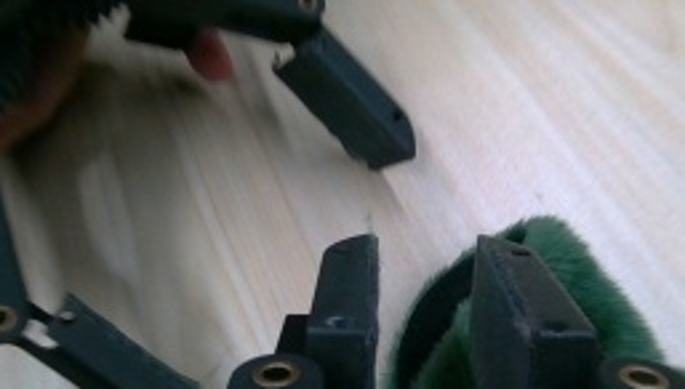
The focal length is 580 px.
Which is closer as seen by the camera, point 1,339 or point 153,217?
point 1,339

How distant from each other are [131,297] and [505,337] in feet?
0.40

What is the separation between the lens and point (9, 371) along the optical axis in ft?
0.52

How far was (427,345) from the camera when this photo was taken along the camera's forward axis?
10.8 centimetres

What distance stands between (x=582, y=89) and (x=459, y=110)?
0.04 metres

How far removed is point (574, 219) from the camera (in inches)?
6.17

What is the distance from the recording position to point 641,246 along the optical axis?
0.15 meters

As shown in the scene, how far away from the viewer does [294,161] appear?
0.597ft

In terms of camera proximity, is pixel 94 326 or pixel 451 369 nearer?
pixel 451 369

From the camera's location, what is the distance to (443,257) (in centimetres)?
15.7

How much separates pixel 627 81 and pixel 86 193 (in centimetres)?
17.4

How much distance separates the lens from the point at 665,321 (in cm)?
13.8

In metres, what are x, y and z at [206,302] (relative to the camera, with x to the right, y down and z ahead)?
(-0.037, 0.030, 0.160)

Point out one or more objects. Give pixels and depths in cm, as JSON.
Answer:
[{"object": "fuzzy cuff", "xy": [443, 361], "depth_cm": 9.5}]

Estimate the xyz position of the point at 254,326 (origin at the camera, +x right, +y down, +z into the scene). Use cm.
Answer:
(-2.3, 3.5, 15.4)

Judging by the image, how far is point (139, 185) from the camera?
186mm

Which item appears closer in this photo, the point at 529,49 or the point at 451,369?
the point at 451,369

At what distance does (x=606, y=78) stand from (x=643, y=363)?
0.14 metres
